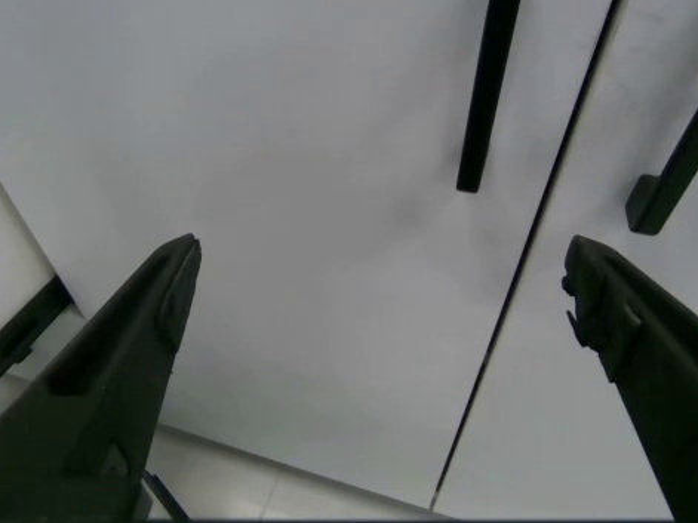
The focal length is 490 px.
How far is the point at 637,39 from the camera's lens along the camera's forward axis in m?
0.20

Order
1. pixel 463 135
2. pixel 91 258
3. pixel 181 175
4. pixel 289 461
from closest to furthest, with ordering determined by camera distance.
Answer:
pixel 463 135 < pixel 181 175 < pixel 91 258 < pixel 289 461

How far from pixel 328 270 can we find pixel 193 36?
0.17 m

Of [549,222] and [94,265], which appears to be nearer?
[549,222]

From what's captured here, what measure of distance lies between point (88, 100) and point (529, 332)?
31.9 cm

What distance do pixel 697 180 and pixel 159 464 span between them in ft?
2.37

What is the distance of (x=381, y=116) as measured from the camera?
252mm

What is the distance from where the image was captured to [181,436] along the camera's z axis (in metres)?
0.71

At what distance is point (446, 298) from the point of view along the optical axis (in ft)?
1.07

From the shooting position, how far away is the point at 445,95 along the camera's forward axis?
0.23 m

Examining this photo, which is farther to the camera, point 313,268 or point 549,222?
point 313,268

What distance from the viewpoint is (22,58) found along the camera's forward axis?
0.958 ft

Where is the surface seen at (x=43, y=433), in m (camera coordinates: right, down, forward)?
(-0.042, 0.024, 0.067)

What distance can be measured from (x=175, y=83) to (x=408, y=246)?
0.17 metres

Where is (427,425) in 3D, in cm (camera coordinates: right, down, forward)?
(7.1, 14.9, 44.2)

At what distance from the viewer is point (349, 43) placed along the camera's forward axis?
9.10 inches

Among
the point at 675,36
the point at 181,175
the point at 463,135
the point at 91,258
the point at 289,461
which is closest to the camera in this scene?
the point at 675,36

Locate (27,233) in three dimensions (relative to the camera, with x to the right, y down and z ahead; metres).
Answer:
(-0.292, -0.026, 0.441)

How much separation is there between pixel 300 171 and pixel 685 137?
19.2cm

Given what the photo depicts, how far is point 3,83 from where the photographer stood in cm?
31.1

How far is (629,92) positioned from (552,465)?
0.34 metres

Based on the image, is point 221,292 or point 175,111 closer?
point 175,111

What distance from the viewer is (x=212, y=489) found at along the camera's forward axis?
677mm
